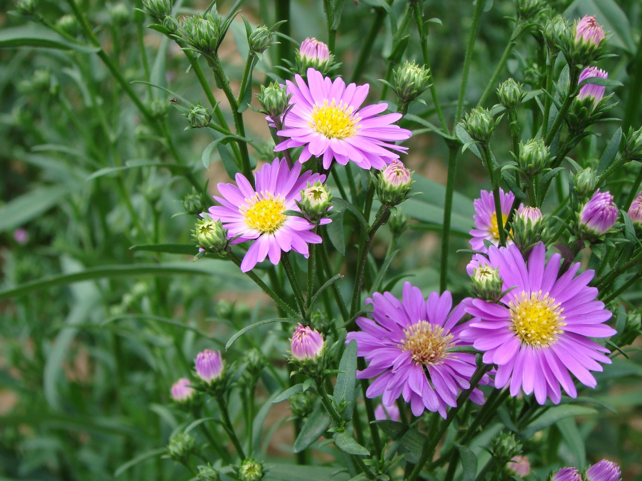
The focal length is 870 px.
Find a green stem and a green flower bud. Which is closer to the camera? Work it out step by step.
Green stem: pixel (447, 218), depth ≈ 24.6 cm
Green flower bud: pixel (203, 33), depth ≈ 22.0 cm
Compare the depths: 22.0 < 24.6
Answer: green flower bud
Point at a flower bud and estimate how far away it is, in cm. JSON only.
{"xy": [598, 215], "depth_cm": 20.4}
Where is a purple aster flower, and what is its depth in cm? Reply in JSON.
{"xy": [540, 326], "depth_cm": 21.0}
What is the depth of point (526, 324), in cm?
20.8
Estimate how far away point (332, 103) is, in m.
0.234
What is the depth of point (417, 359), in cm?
22.5
